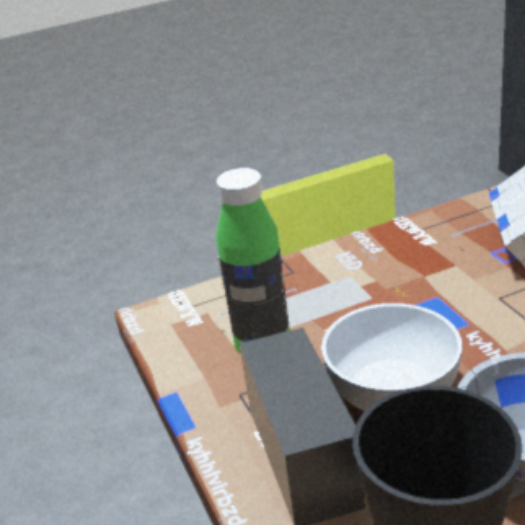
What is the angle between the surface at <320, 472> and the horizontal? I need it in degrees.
90°
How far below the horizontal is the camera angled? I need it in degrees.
32°
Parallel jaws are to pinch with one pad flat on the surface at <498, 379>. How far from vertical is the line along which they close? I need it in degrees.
69°
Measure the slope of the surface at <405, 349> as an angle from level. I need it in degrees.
49°
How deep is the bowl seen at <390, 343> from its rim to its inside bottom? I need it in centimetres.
3.8 centimeters
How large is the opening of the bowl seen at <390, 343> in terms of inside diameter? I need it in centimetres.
8.9 centimeters
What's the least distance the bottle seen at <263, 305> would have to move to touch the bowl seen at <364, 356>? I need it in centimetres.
4.9 centimeters
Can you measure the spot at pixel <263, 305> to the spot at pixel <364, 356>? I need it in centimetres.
8.3 centimeters
